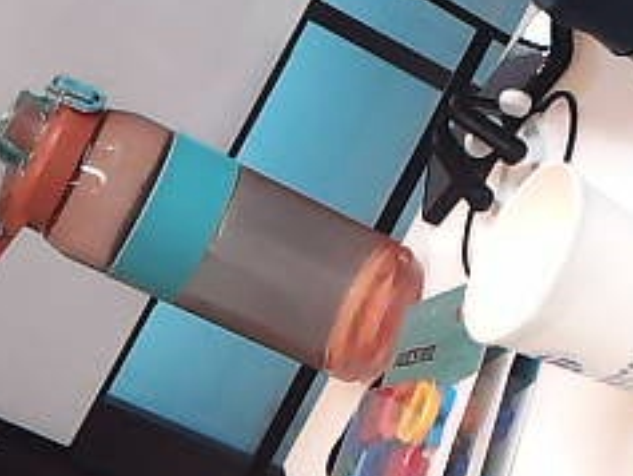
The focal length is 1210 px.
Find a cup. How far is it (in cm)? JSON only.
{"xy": [575, 284], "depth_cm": 40.5}
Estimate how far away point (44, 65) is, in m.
2.43
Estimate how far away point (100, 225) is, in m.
0.74
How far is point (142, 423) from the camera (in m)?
2.97
